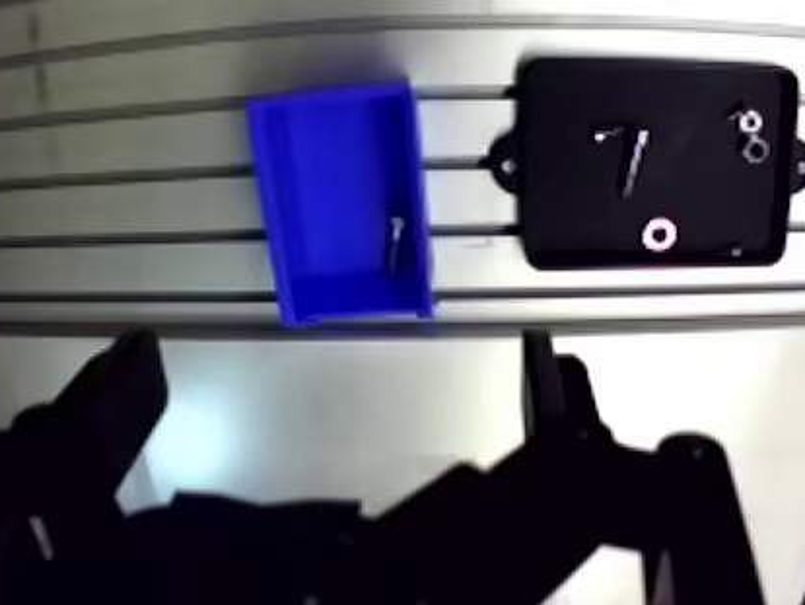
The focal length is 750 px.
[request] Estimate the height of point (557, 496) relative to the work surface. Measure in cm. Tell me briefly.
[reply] Point (557, 496) is 42.6 centimeters above the work surface.
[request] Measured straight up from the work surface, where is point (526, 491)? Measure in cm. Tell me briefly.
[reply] Measured up from the work surface, point (526, 491) is at 43.0 centimeters.
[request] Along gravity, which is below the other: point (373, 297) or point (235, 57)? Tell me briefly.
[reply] Of point (373, 297) and point (235, 57), point (235, 57) is lower.
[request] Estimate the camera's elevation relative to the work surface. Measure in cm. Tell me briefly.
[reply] The lens's height over the work surface is 51.8 centimeters.
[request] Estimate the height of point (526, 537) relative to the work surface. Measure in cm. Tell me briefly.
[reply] Point (526, 537) is 43.4 centimeters above the work surface.
